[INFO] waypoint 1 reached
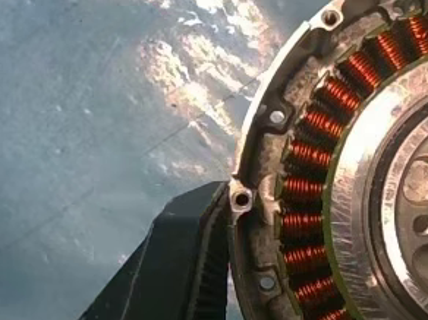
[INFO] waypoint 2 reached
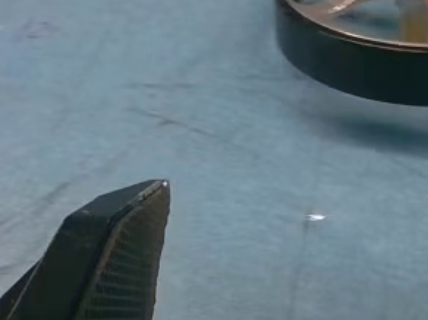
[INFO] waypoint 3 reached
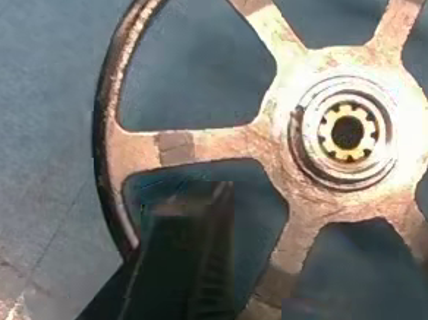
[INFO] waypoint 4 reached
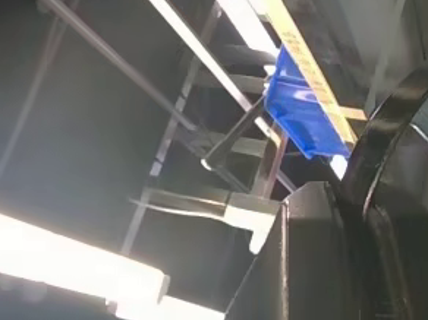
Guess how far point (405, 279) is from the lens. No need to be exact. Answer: The camera sees point (405, 279) at a depth of 0.07 m.
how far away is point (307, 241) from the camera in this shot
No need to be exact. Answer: The estimated depth of point (307, 241) from the camera is 0.08 m.
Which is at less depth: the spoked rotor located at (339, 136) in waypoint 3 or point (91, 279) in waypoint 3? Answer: Of the spoked rotor located at (339, 136) in waypoint 3 and point (91, 279) in waypoint 3, the lower depth value goes to the spoked rotor located at (339, 136) in waypoint 3.
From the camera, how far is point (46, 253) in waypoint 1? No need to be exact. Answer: The photo places point (46, 253) in waypoint 1 at a depth of 0.14 m.
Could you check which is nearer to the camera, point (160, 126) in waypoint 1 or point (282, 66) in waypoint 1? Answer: Between point (160, 126) in waypoint 1 and point (282, 66) in waypoint 1, the lens is nearest to point (282, 66) in waypoint 1.
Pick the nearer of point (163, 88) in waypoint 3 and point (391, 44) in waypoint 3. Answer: Comparing point (163, 88) in waypoint 3 and point (391, 44) in waypoint 3, the smaller distance from the camera belongs to point (391, 44) in waypoint 3.
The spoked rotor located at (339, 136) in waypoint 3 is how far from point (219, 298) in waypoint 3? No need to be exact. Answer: As the crow flies, point (219, 298) in waypoint 3 to the spoked rotor located at (339, 136) in waypoint 3 is 0.03 m.
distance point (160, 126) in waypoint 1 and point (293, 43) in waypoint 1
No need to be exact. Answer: The distance from point (160, 126) in waypoint 1 to point (293, 43) in waypoint 1 is 0.05 m.
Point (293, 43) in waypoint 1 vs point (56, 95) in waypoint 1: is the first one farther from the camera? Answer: no
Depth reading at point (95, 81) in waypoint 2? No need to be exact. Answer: Along the camera's viewing axis, point (95, 81) in waypoint 2 is 0.18 m out.
